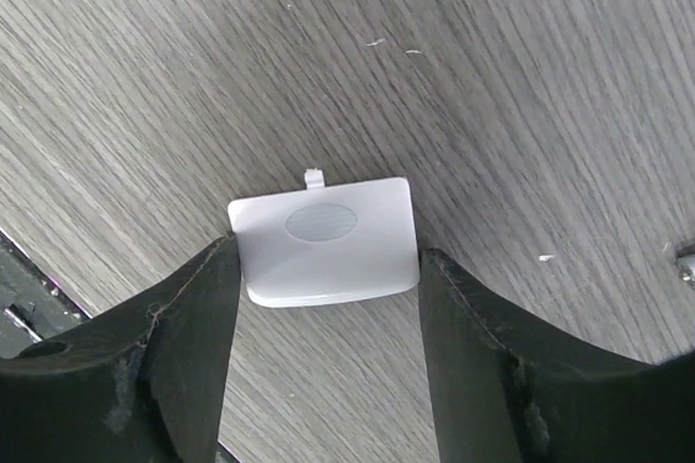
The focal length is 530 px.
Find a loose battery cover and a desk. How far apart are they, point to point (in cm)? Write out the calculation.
Loose battery cover: pixel (322, 221), depth ≈ 14.1 cm
Desk: pixel (555, 47), depth ≈ 12.5 cm
Difference in the image plane ≈ 6.9 cm
Depth difference = 14.1 - 12.5 = 1.6 cm
Straight-line distance = sqrt(difference in the image plane^2 + depth difference^2) = sqrt(6.9^2 + 1.6^2) = 7.1 cm
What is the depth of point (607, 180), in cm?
14.0
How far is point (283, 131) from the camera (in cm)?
13.6
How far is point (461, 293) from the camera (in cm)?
10.4
